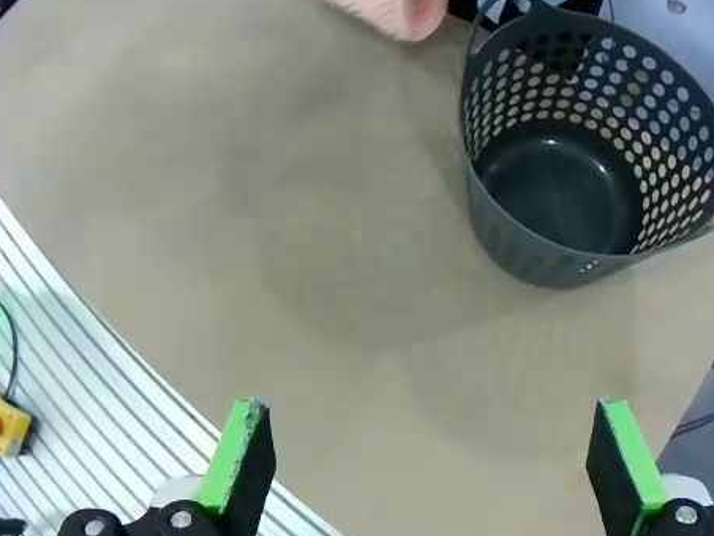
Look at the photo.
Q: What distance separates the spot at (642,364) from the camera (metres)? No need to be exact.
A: 0.57
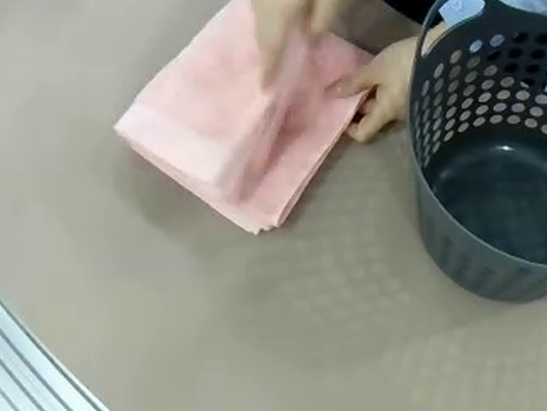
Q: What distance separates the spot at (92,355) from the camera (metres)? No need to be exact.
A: 0.63
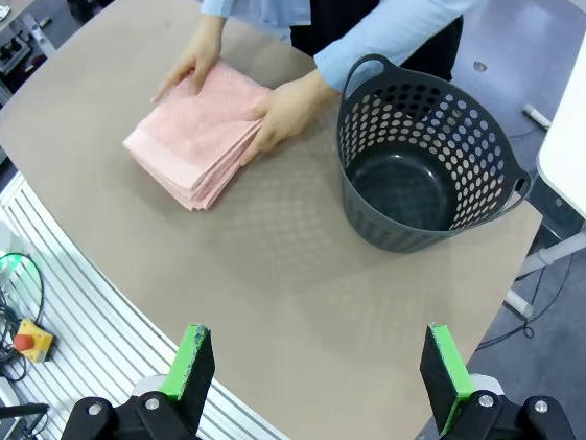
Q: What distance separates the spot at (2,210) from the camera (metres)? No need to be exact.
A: 0.83
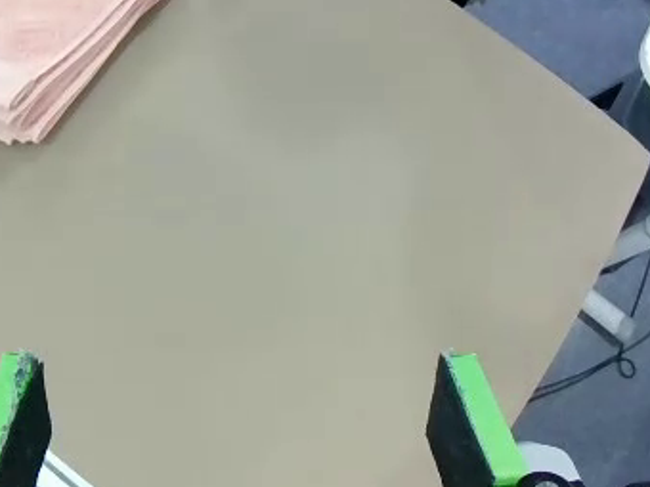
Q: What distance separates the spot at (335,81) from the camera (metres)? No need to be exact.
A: 0.66
